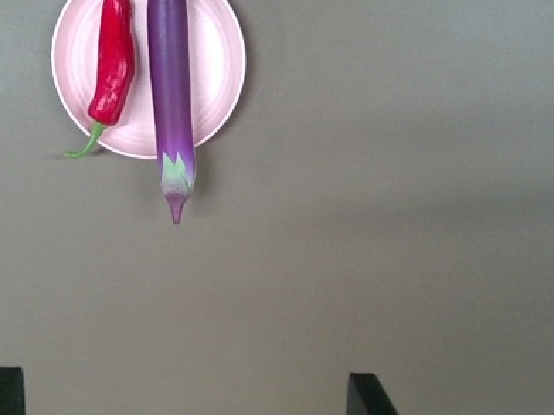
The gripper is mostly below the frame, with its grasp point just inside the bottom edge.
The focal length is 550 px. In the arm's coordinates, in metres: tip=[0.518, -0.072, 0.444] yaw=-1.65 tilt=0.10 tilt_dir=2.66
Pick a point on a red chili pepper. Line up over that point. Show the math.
Red chili pepper: pixel (114, 43)
Going straight down, the gripper lands at: (227, 182)
Error right in the picture: about -0.108 m
Error up in the picture: about 0.145 m
Picture right, in the arm's axes = (cos(yaw), sin(yaw)) = (cos(-1.65), sin(-1.65)) = (-0.079, -0.997)
Picture up, in the arm's axes = (-sin(yaw), cos(yaw)) = (0.997, -0.079)
Move = error right * picture right + error up * picture up = -0.108 * (-0.079, -0.997) + 0.145 * (0.997, -0.079) = (0.153, 0.096) m
Target = tip + move = (0.518, -0.072) + (0.153, 0.096) = (0.671, 0.024) m
Length of the move = sqrt(0.153^2 + 0.096^2) = 0.181 m
Lined up to begin with (within 0.02 m)? 0.181 >= 0.02, so no
